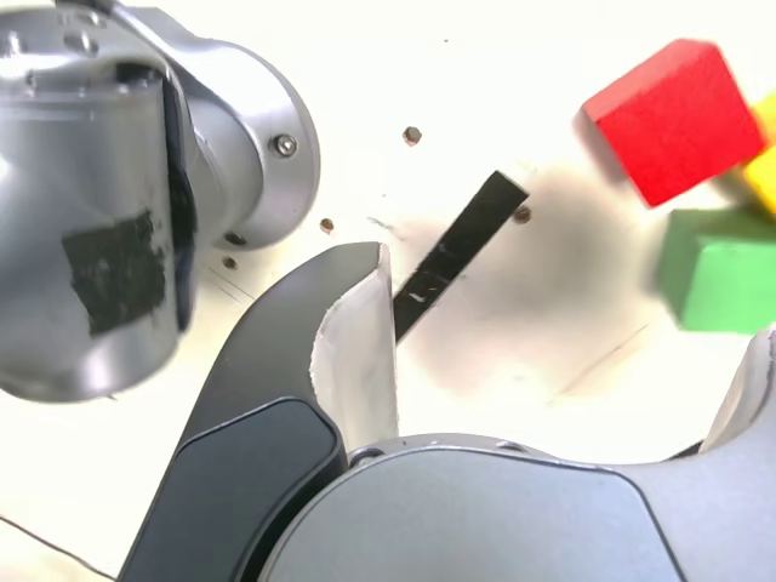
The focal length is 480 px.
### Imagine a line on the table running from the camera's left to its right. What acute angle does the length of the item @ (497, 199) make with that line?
57 deg

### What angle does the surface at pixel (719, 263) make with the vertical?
83 deg

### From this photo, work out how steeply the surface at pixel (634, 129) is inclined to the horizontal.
3 deg

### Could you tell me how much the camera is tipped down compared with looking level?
57 deg

